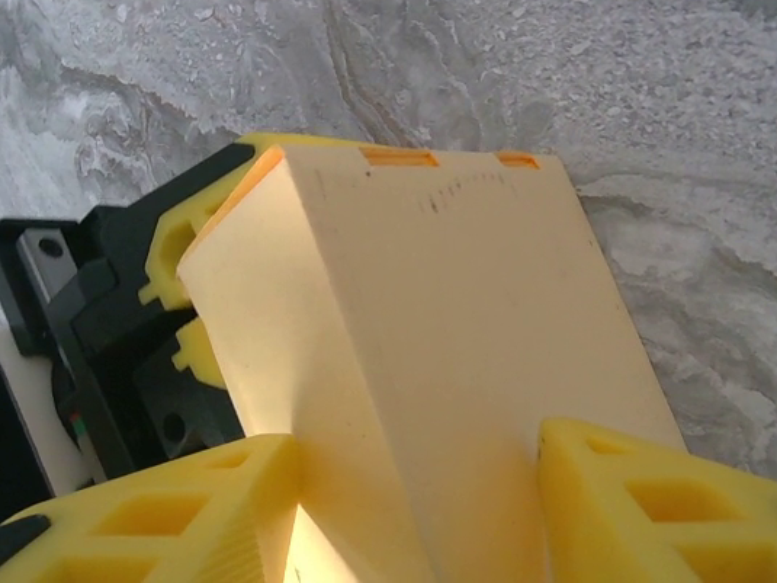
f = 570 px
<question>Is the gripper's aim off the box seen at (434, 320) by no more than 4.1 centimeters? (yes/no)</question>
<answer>yes</answer>
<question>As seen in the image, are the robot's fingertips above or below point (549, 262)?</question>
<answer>below</answer>
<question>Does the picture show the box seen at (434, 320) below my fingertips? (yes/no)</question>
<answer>no</answer>
